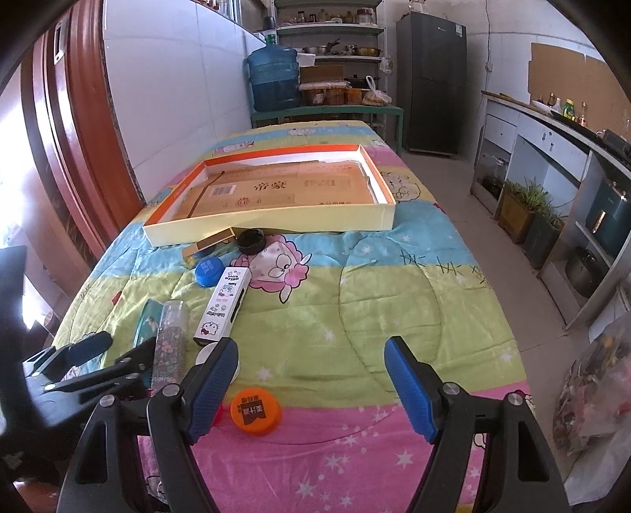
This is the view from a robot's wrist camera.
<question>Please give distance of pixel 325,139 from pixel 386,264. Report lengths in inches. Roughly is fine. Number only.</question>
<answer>18</answer>
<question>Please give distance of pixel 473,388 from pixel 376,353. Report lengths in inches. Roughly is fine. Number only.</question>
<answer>3</answer>
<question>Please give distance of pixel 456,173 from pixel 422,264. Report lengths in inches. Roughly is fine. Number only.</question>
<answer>79</answer>
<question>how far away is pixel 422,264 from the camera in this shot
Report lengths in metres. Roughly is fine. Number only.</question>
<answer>0.21</answer>
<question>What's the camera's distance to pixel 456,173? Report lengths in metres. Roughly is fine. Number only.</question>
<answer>1.64</answer>
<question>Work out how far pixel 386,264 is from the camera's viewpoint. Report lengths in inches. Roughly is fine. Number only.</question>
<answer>8</answer>
